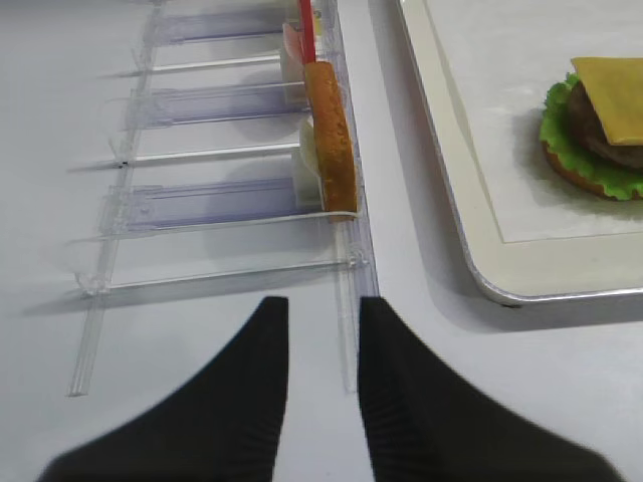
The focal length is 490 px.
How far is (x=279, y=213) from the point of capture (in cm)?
34.8

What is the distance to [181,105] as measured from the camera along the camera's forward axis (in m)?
0.42

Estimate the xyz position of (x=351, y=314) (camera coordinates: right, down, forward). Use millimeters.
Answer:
(17, 59, 302)

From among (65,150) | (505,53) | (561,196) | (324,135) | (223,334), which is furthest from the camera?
(505,53)

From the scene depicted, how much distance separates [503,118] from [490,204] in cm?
8.4

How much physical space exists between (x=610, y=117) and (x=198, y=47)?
34.5cm

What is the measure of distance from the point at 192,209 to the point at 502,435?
0.32 meters

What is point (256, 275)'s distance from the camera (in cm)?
32.1

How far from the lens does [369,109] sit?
1.319 ft

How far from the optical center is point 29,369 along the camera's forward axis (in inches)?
11.57

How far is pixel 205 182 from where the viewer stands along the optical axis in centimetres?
36.8

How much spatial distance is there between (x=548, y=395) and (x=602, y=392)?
1.15 inches

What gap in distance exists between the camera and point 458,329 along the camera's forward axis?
293 millimetres

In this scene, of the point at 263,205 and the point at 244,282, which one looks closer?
the point at 244,282

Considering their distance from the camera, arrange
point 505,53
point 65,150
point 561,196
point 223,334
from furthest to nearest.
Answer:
point 505,53, point 65,150, point 561,196, point 223,334

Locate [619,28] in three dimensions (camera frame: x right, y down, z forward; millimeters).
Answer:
(261, -166, 436)

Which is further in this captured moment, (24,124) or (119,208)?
(24,124)

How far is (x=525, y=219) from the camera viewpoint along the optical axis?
1.083ft

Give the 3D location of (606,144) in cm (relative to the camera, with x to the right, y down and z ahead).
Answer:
(17.8, -4.7, 31.2)

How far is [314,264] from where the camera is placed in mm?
323

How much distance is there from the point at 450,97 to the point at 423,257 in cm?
15.1

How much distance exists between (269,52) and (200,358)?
0.933ft

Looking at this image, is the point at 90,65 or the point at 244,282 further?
the point at 90,65
